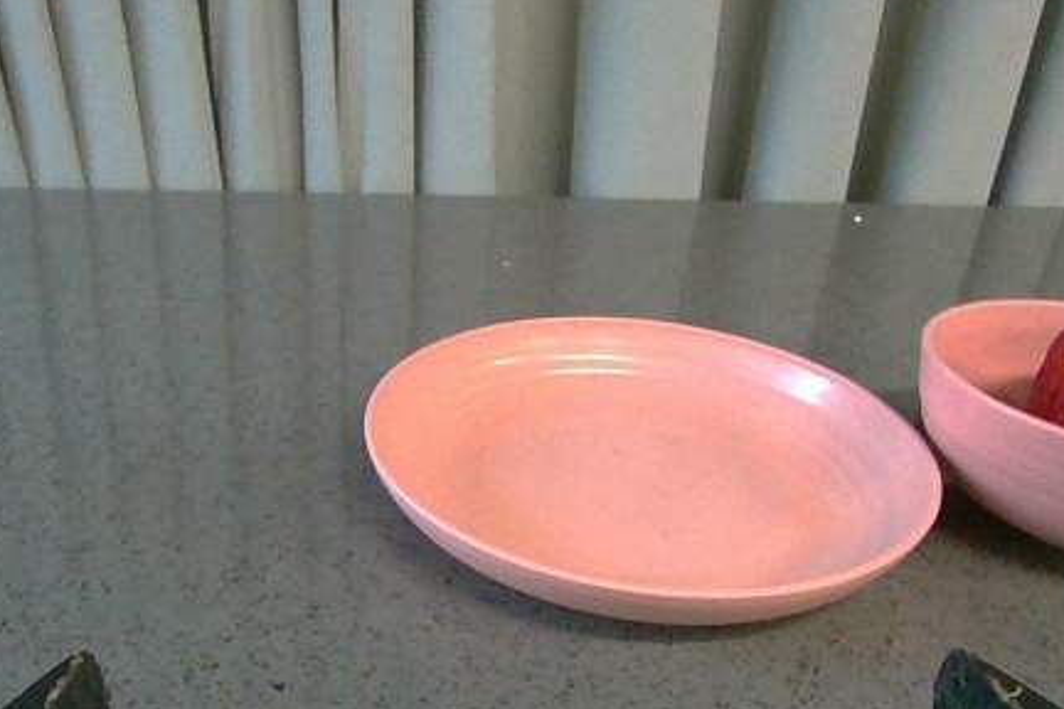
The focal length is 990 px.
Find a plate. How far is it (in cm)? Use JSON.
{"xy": [626, 468], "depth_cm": 36.0}
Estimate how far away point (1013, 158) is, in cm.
72.4
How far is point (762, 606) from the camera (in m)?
0.261
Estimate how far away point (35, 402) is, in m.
0.413
